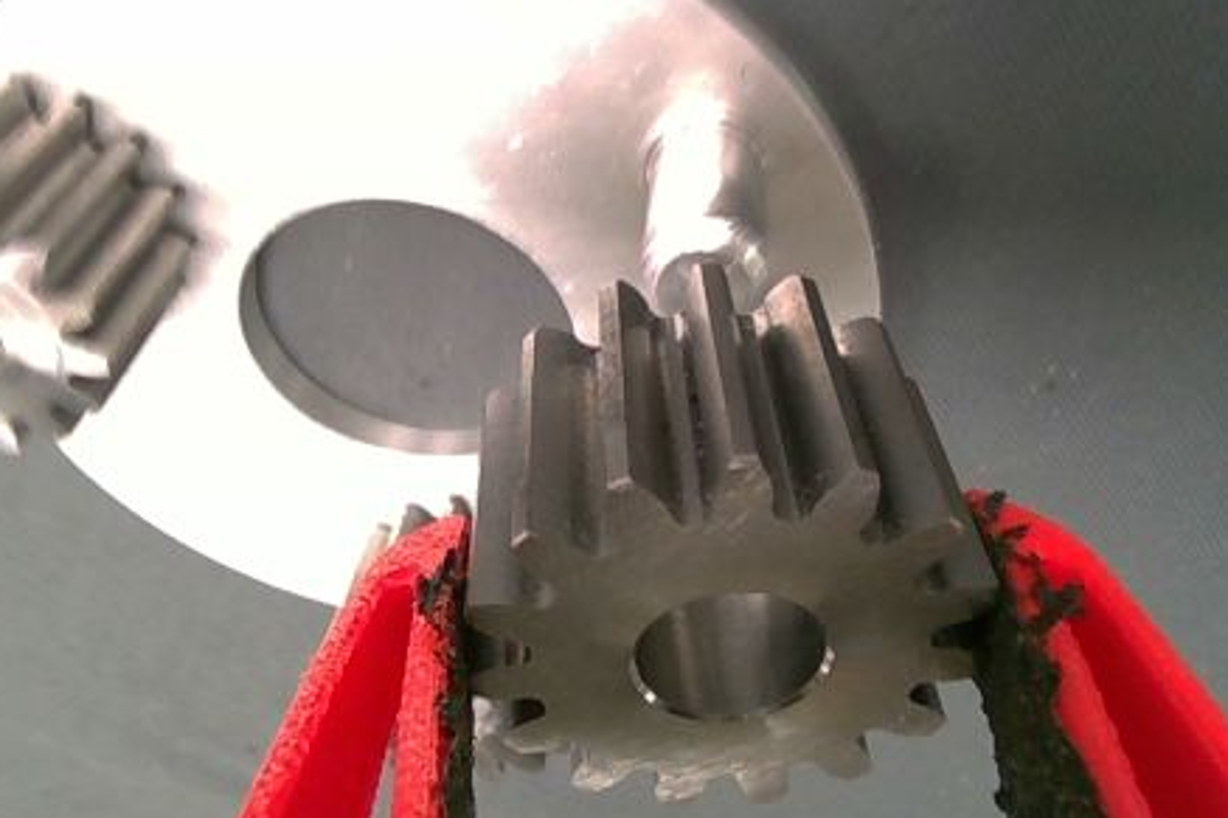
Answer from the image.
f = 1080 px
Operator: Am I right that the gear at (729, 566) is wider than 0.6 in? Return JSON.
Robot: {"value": true}
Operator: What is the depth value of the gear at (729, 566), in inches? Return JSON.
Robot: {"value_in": 3.1}
